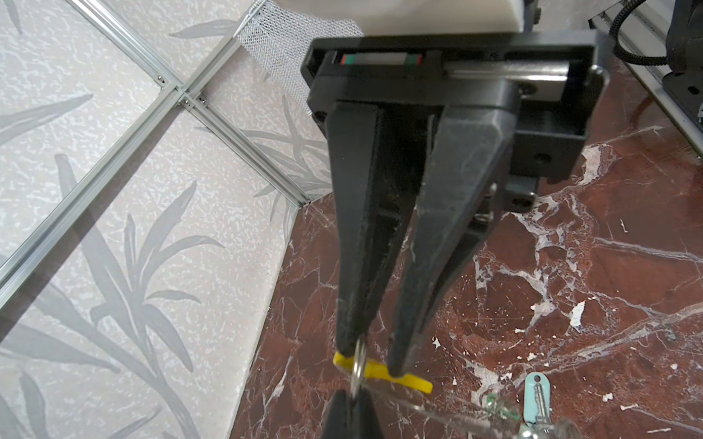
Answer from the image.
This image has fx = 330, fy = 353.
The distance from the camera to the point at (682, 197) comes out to 0.335 meters.
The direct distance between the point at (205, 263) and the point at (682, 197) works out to 0.738 meters.
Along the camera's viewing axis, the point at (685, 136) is 0.363 meters out.
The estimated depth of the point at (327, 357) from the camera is 0.528 meters.
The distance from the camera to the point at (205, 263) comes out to 0.691 meters.
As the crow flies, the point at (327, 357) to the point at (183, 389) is 0.269 meters.
